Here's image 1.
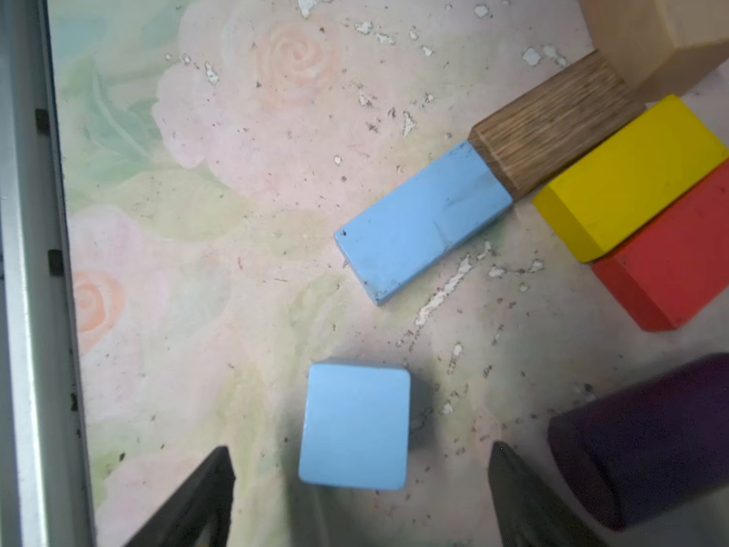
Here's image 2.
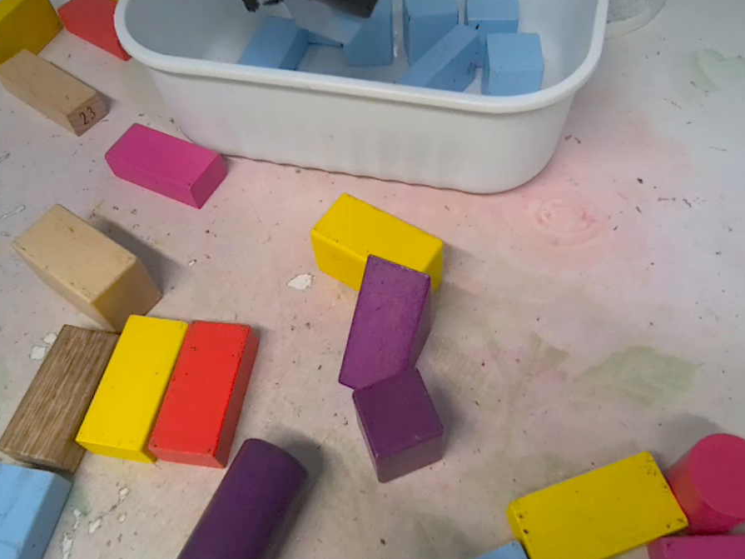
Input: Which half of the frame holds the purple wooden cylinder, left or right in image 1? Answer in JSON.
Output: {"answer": "right"}
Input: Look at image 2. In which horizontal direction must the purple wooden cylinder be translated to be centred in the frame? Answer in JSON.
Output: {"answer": "right"}
